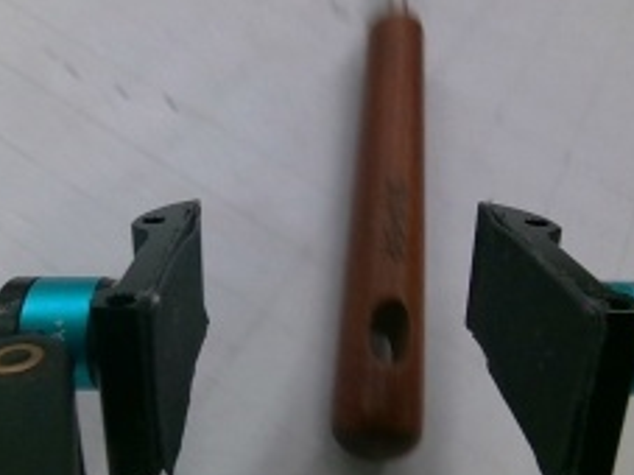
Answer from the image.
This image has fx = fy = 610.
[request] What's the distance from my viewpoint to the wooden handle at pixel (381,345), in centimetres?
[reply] 13.1 centimetres
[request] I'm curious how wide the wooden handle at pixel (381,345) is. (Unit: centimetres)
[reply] 1.7 centimetres
